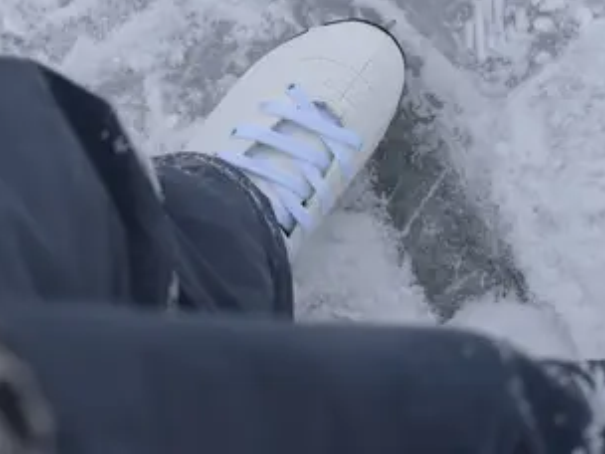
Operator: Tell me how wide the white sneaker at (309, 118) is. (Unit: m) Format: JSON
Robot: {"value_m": 0.100}
